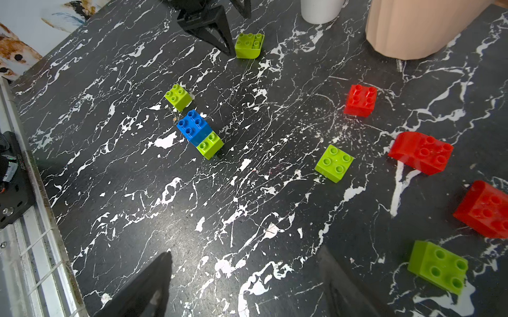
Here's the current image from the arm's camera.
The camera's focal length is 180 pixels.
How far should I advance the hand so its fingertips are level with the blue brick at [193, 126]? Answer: 15.7cm ahead.
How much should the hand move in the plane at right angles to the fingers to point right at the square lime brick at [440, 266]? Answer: Roughly 18.2cm to the right and 7.1cm down.
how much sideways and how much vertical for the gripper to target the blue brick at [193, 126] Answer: Correction is 7.0cm to the left and 2.4cm up.
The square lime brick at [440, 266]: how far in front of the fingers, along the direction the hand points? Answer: About 4.8cm.
